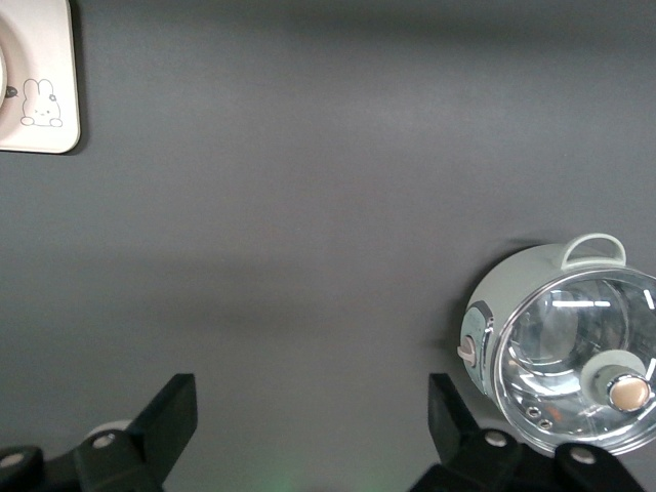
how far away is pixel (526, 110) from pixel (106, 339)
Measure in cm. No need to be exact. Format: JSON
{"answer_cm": 71}
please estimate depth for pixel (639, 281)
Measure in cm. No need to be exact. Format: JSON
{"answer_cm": 46}
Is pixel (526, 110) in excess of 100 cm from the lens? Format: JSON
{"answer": false}
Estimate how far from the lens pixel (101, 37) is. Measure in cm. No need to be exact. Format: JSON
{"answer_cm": 53}
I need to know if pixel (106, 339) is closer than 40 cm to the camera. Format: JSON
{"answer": false}
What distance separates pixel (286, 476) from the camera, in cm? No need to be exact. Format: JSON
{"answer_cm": 66}
